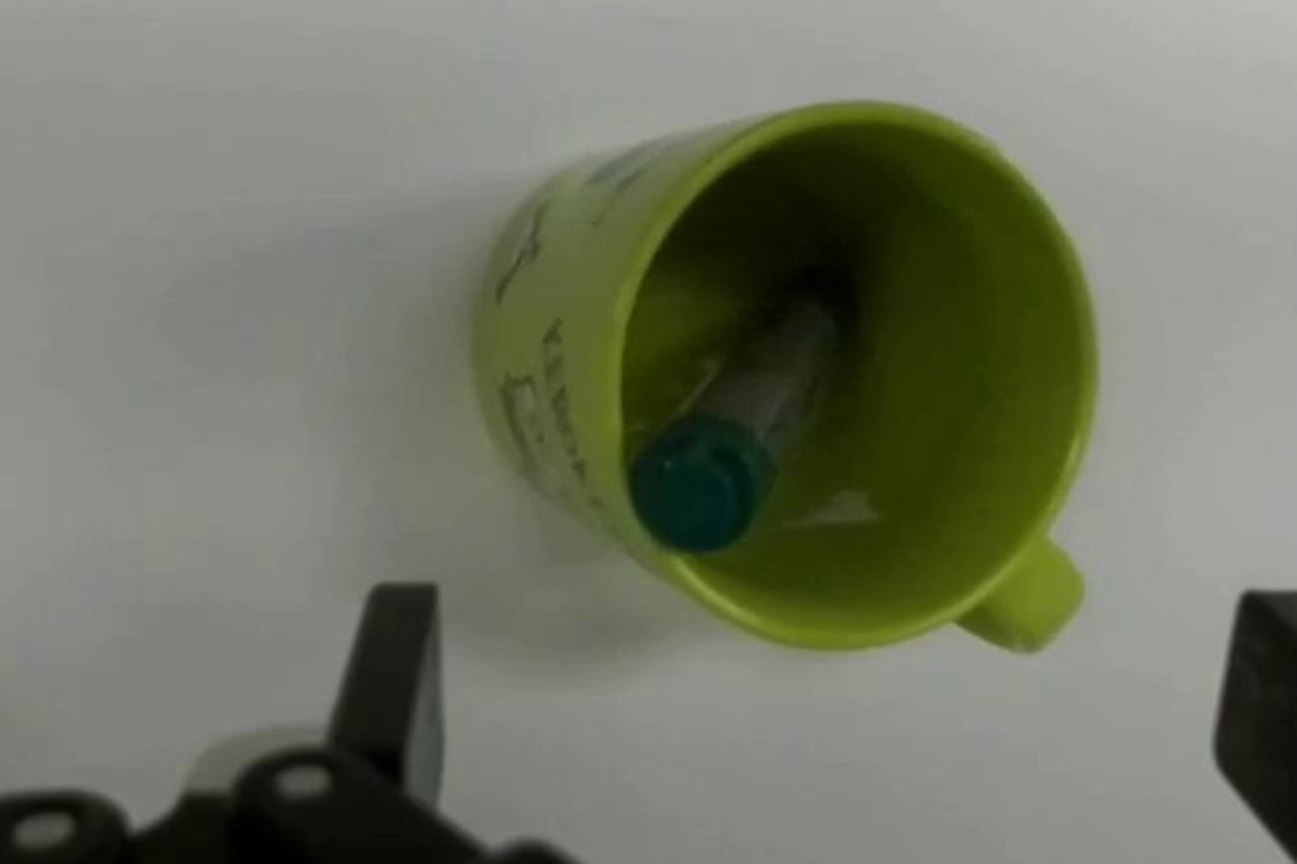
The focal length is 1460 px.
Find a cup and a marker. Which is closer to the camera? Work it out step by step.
Cup: pixel (908, 503), depth ≈ 24.6 cm
Marker: pixel (705, 473), depth ≈ 19.6 cm
Comparison: 19.6 < 24.6
Closer to the camera: marker
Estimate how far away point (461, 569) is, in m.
0.30
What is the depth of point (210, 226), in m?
0.28
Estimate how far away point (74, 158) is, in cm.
27.1
